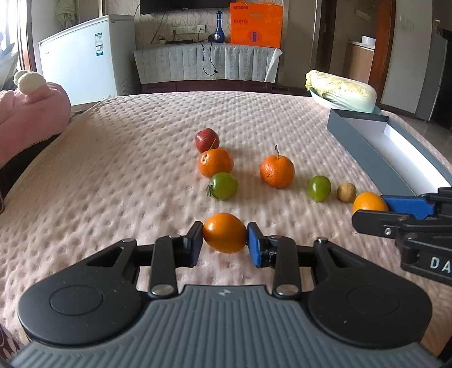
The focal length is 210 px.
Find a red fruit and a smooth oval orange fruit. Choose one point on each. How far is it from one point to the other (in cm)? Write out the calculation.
Red fruit: pixel (206, 138), depth ~ 27.1 cm
Smooth oval orange fruit: pixel (367, 201), depth ~ 14.4 cm
Difference across the image ~ 15.8 cm
Depth difference = 27.1 - 14.4 = 12.7 cm
Total distance = sqrt(difference across the image**2 + depth difference**2) = sqrt(15.8**2 + 12.7**2) = 20.3 cm
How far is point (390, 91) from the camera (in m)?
1.926
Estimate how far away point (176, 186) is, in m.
0.237
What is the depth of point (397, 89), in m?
1.891
